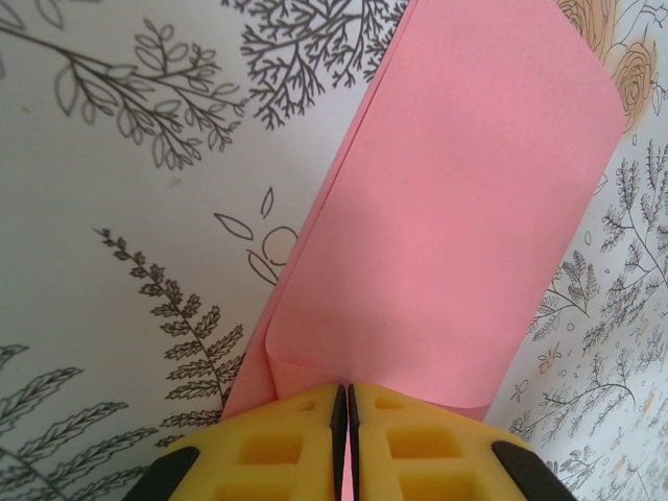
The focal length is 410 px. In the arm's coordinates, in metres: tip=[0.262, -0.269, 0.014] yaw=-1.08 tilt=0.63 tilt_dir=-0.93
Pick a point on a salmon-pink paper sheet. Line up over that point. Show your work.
Salmon-pink paper sheet: at (485, 130)
Going straight down, the gripper lands at: (342, 397)
Offset right in the image ≈ 0.040 m
Offset up in the image ≈ 0.057 m
Image right, in the arm's axes = (cos(yaw), sin(yaw)) = (cos(-1.08), sin(-1.08)) = (0.471, -0.882)
Image up, in the arm's axes = (-sin(yaw), cos(yaw)) = (0.882, 0.471)
Move = offset right × image right + offset up × image up = 0.040 × (0.471, -0.882) + 0.057 × (0.882, 0.471) = (0.069, -0.008) m
New position = tip + move = (0.262, -0.269) + (0.069, -0.008) = (0.331, -0.277) m
Length of the move = √(0.069² + (-0.008)²) = 0.069 m
Lined up before the move (within 0.02 m)? 0.069 ≥ 0.02, so no
